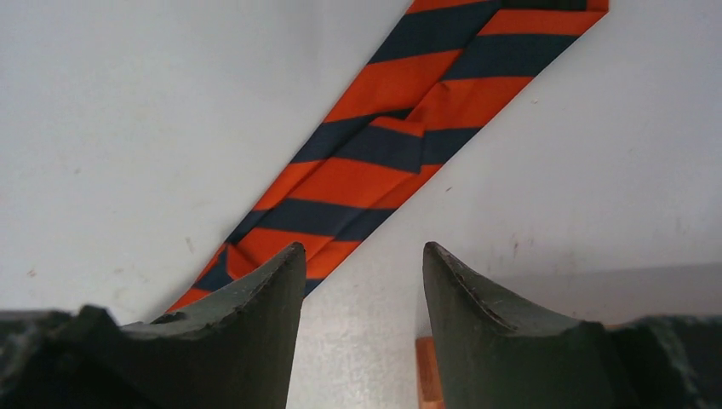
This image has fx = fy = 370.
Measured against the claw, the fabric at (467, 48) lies right.
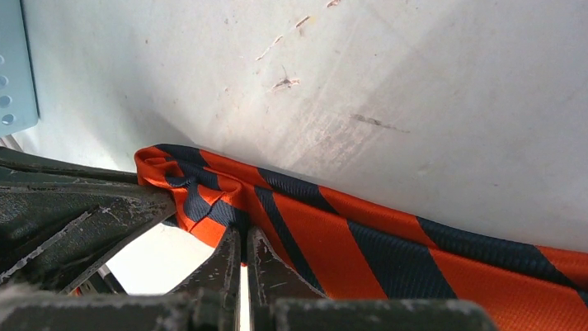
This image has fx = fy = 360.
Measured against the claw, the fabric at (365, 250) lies right.
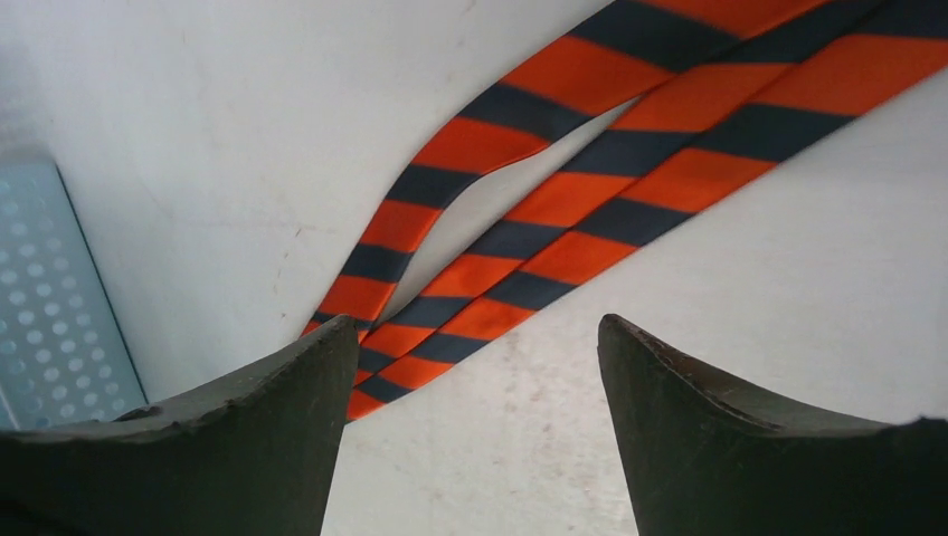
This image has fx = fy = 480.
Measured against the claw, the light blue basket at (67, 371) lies left.
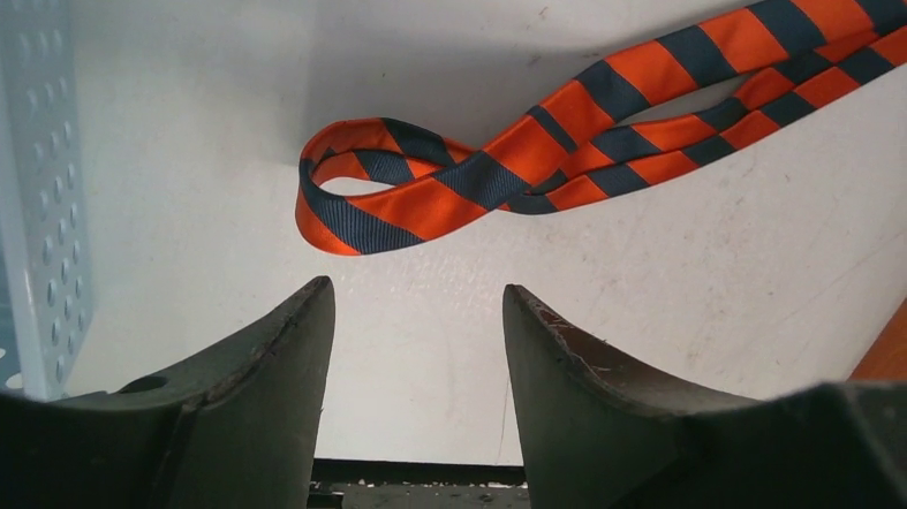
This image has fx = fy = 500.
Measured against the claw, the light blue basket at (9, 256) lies left.
